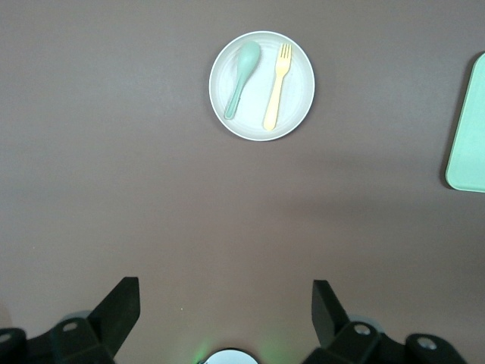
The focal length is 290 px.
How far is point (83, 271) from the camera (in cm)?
68.7
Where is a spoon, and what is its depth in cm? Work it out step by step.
Pixel: (250, 52)
Opposite edges: (233, 117), (252, 41)
Span in pixels = √((252 − 233)² + (117 − 41)²) = 78 px
Actual span ≈ 14.5 cm
Depth = focal length × actual span ÷ span in pixels = 290 × 14.5 ÷ 78 = 53.9 cm
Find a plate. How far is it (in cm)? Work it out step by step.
Pixel: (298, 81)
Opposite edges: (262, 31), (262, 140)
Span in pixels = 140 − 31 = 109 px
Actual span ≈ 20.4 cm
Depth = focal length × actual span ÷ span in pixels = 290 × 20.4 ÷ 109 = 54.3 cm
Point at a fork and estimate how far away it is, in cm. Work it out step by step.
Pixel: (283, 60)
Opposite edges: (269, 129), (287, 44)
Span in pixels = √((287 − 269)² + (129 − 44)²) = 87 px
Actual span ≈ 16.2 cm
Depth = focal length × actual span ÷ span in pixels = 290 × 16.2 ÷ 87 = 54.0 cm
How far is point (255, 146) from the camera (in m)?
0.604
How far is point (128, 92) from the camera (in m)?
0.592
